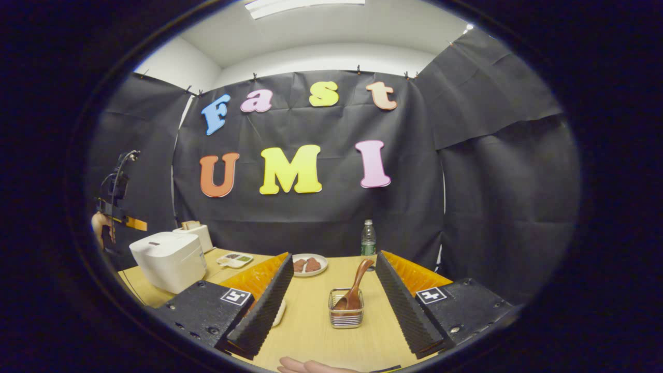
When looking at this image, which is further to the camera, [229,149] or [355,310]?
[229,149]

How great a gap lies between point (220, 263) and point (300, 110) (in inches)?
42.33

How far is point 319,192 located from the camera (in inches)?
35.19

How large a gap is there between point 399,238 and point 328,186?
0.525 m

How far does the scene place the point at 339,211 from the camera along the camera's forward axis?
878mm

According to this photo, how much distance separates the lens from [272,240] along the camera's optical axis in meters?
0.861

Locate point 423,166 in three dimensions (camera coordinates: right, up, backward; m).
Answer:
(0.541, 0.154, -0.873)

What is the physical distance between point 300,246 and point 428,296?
88.3cm

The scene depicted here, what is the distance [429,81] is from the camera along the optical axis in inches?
30.78

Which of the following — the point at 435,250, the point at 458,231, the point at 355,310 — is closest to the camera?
the point at 355,310

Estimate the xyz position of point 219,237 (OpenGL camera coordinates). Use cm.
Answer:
(-70.2, -33.6, -82.2)

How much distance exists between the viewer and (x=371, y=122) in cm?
93.3

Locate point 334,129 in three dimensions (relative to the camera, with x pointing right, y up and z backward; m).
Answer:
(0.013, 0.409, -0.938)

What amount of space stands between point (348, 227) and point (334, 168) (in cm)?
37.2

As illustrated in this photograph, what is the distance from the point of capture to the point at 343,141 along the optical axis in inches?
36.36

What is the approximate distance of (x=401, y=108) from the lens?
0.920 metres

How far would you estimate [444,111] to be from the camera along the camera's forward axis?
729 millimetres

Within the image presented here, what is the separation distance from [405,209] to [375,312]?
0.678 metres

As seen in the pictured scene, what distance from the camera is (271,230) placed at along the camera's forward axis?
2.839 feet

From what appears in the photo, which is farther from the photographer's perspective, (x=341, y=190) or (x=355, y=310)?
(x=341, y=190)

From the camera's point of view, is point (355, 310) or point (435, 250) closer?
point (355, 310)

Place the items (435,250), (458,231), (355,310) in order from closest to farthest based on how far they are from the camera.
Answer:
1. (355,310)
2. (458,231)
3. (435,250)

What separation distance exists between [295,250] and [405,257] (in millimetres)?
640
